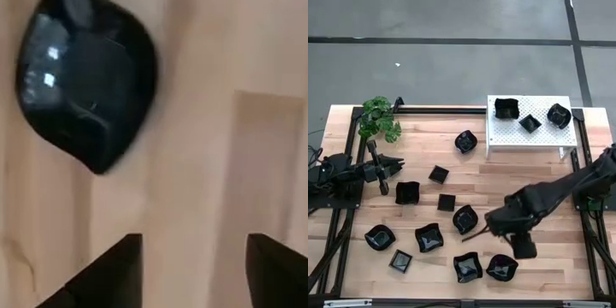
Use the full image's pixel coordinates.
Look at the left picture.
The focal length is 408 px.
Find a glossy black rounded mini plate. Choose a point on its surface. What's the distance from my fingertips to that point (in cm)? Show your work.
Where the fingertips would meet: pixel (202, 247), depth ≈ 10.9 cm
Glossy black rounded mini plate: pixel (85, 70), depth ≈ 22.2 cm
Ahead = object depth − fingertip depth = 22.2 − 10.9 = 11.3 cm
Right of the fingertips ≈ -5.3 cm
Down from the fingertips ≈ -7.8 cm
Distance = √(ahead² + right² + down²) = √(11.3² + (-5.3)² + (-7.8)²) = 14.7 cm
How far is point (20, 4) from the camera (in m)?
0.246
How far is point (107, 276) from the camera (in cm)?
7.8
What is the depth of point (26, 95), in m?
0.233
